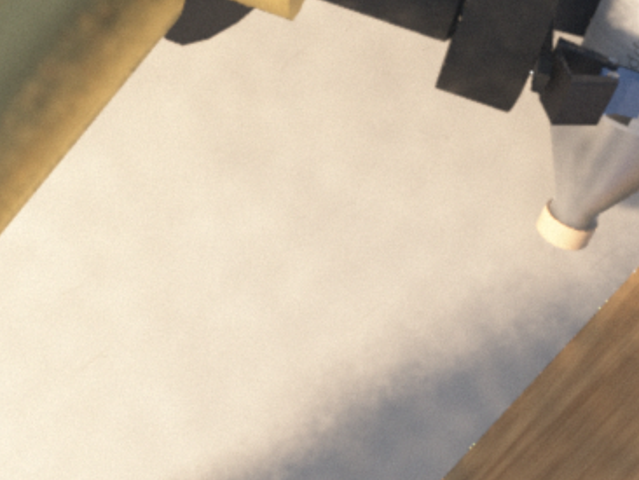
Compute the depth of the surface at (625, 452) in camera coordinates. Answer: Looks like 50.3 centimetres.
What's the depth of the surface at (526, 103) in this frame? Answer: 52.9 centimetres or so.
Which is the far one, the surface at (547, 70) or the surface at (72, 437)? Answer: The surface at (72, 437) is further.
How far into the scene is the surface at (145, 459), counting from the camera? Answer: About 52.8 centimetres from the camera.
